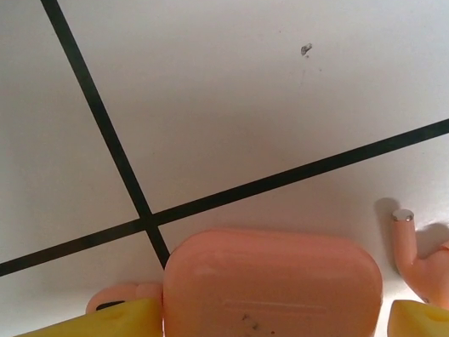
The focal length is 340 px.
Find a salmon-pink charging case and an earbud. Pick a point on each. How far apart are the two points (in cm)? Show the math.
Salmon-pink charging case: pixel (264, 306), depth: about 8.5 cm
Earbud: pixel (440, 277), depth: about 9.7 cm
Difference in the image plane: about 5.1 cm
Depth difference = 9.7 - 8.5 = 1.2 cm
Straight-line distance = sqrt(difference in the image plane^2 + depth difference^2) = sqrt(5.1^2 + 1.2^2) = 5.2 cm
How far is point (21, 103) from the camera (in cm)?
9.0
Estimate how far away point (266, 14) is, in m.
0.085
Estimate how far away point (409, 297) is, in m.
0.108
